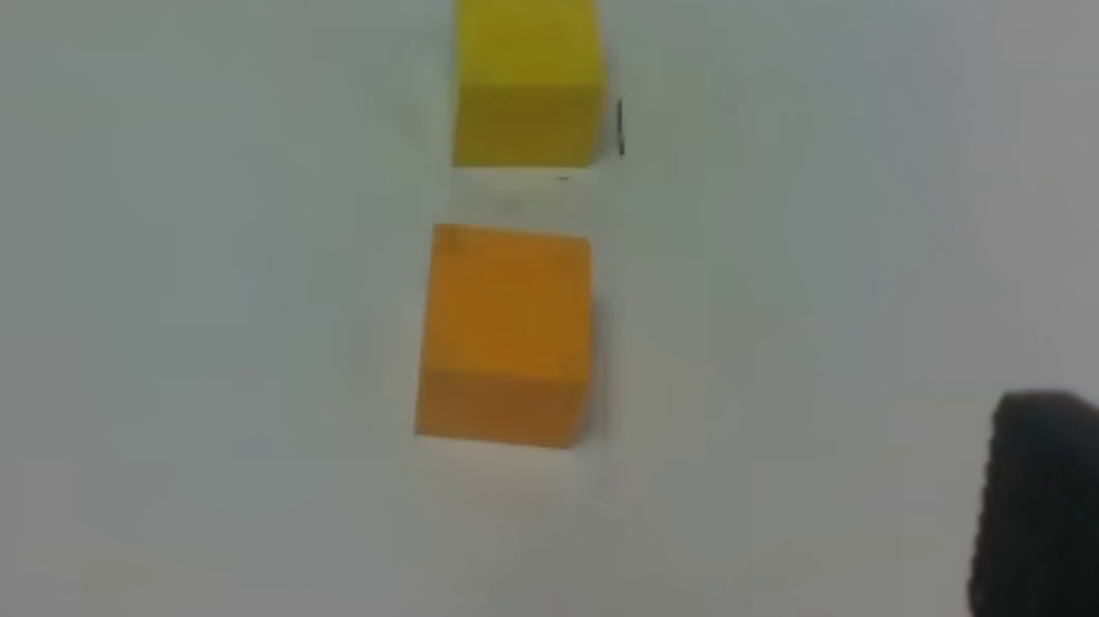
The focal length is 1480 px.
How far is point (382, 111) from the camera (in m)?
0.441
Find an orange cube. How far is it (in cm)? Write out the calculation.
Position in the image: (502, 335)
Endpoints: (499, 440), (520, 232)
Apparent size = √((520 - 499)² + (440 - 232)²) = 209 px
Actual size ≈ 5.2 cm
Distance = focal length · actual size / apparent size = 1480 · 5.2 / 209 = 36.8 cm
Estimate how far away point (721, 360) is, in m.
0.389
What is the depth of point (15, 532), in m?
0.358
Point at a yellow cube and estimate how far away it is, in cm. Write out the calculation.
Position in the image: (527, 70)
Endpoints: (456, 71), (606, 71)
Apparent size = 606 - 456 = 150 px
Actual size ≈ 4.1 cm
Distance = focal length · actual size / apparent size = 1480 · 4.1 / 150 = 40.5 cm
